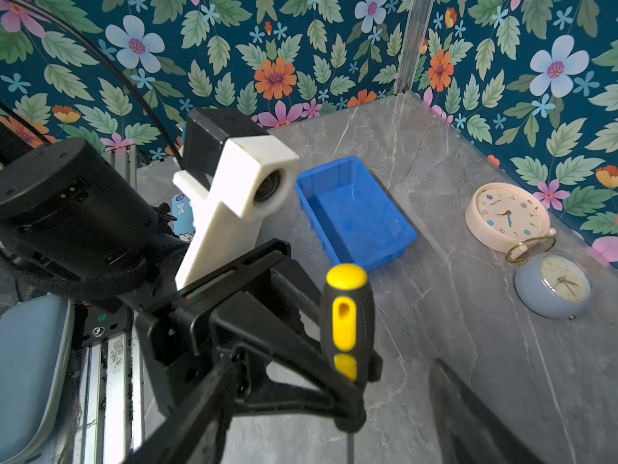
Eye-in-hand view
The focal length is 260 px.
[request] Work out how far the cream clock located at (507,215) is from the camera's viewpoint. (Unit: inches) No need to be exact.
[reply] 17
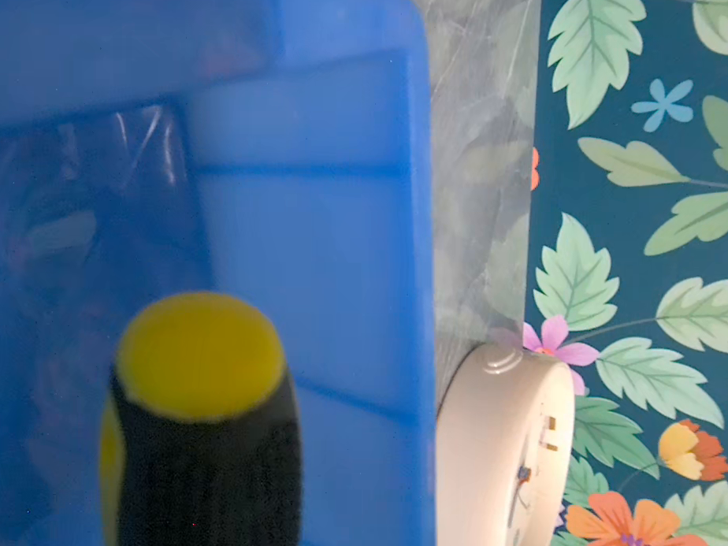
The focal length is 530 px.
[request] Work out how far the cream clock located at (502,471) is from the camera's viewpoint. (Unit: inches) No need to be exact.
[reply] 11
